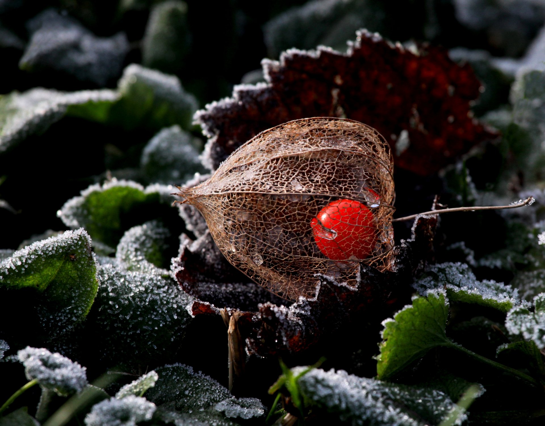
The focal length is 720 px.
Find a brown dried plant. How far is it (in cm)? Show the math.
Pixel: (294, 200)
Opposite edges: (209, 228), (392, 182)
Size in the image = √((392 − 209)² + (228 − 182)²) = 189 px
True size ≈ 3.8 cm
Distance from the camera = focal length × true size / size in the image = 720 × 3.8 / 189 = 14.5 cm
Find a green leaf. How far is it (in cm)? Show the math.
Pixel: (117, 209)
Opposite edges: (57, 215), (173, 200)
Size in the image = √((173 − 57)² + (215 − 200)²) = 117 px
True size ≈ 2.8 cm
Distance from the camera = focal length × true size / size in the image = 720 × 2.8 / 117 = 17.2 cm
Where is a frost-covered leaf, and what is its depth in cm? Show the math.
Pixel: (361, 98)
Opposite edges: (195, 116), (476, 96)
Size in the image = √((476 − 195)² + (116 − 96)²) = 282 px
True size ≈ 7.0 cm
Distance from the camera = focal length × true size / size in the image = 720 × 7.0 / 282 = 17.9 cm
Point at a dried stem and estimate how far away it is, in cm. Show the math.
Pixel: (468, 209)
Opposite edges: (392, 220), (534, 199)
Size in the image = √((534 − 392)² + (220 − 199)²) = 144 px
True size ≈ 2.8 cm
Distance from the camera = focal length × true size / size in the image = 720 × 2.8 / 144 = 14.0 cm
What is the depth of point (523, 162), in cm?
21.3
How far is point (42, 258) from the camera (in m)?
0.142
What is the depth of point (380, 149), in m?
0.149
